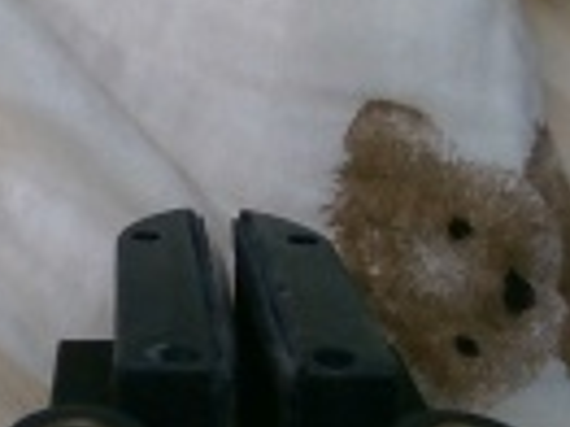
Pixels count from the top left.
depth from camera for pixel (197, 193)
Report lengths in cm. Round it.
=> About 10 centimeters.
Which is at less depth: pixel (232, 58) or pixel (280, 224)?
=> Pixel (280, 224).
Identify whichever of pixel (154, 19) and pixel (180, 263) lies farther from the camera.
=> Pixel (154, 19).
